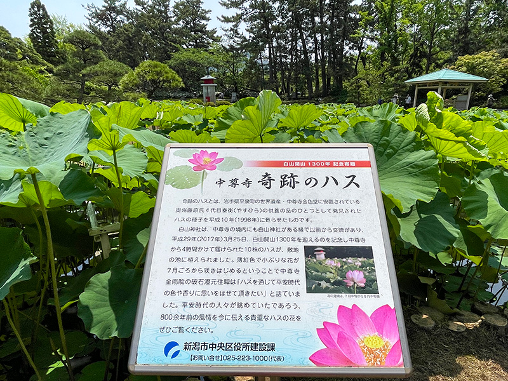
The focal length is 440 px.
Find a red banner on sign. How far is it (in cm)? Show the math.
Position in the image: (308, 164)
Edge pixels: (245, 164), (369, 164)
Size in the image = 369 - 245 = 124 px
True size ≈ 36.3 cm
Distance from the camera = focal length * true size / size in the image = 440 * 36.3 / 124 = 128.8 cm
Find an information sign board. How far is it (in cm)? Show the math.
Position in the image: (270, 266)
Edge pixels: (146, 260), (394, 272)
Size in the image = sqrt((394 - 146)^2 + (272 - 260)^2) = 248 px
True size ≈ 64.2 cm
Distance from the camera = focal length * true size / size in the image = 440 * 64.2 / 248 = 113.9 cm
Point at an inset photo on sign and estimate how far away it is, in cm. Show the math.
Position in the image: (340, 270)
Edge pixels: (305, 266), (375, 274)
Size in the image = sqrt((375 - 305)^2 + (274 - 266)^2) = 70 px
True size ≈ 18.1 cm
Distance from the camera = focal length * true size / size in the image = 440 * 18.1 / 70 = 113.8 cm
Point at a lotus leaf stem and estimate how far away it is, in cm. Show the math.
Position in the image: (120, 197)
Edge pixels: (115, 150), (120, 249)
Size in the image = sqrt((120 - 115)^2 + (249 - 150)^2) = 99 px
True size ≈ 30.1 cm
Distance from the camera = focal length * true size / size in the image = 440 * 30.1 / 99 = 133.8 cm
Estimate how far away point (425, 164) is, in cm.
146.8
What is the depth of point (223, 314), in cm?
108.1
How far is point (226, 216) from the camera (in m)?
1.201
